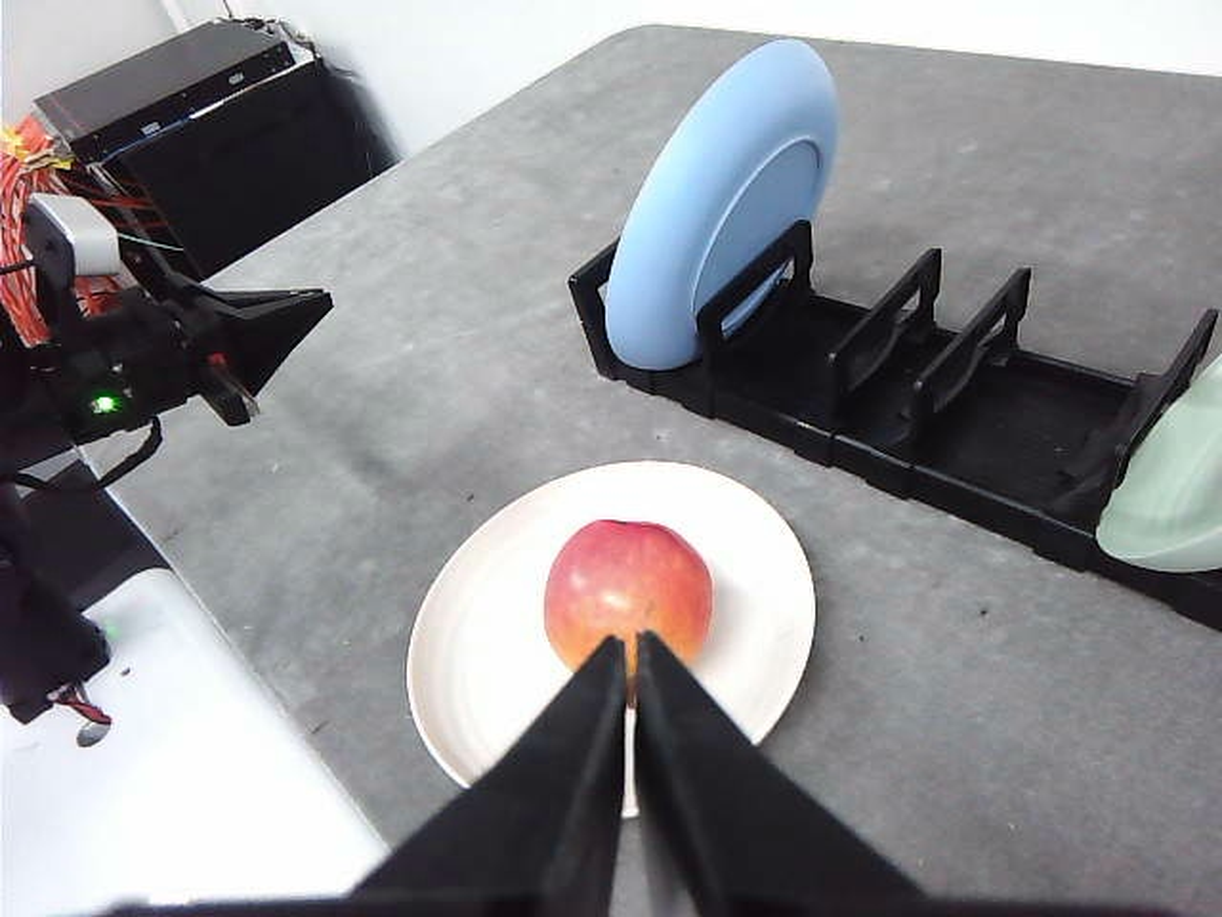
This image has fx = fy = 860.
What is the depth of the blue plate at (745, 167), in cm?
45.5
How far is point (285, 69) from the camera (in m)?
1.62
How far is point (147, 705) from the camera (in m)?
0.48
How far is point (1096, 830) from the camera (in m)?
0.33
